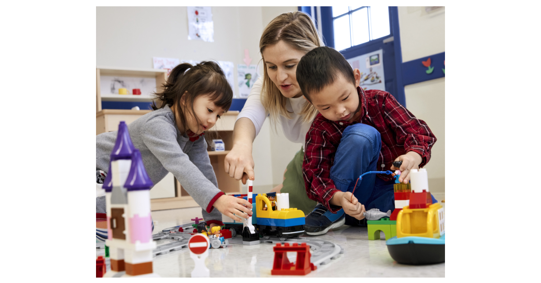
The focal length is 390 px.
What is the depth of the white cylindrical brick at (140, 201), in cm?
46.1
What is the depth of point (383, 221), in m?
0.859
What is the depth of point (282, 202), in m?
0.935
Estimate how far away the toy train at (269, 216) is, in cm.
93.0
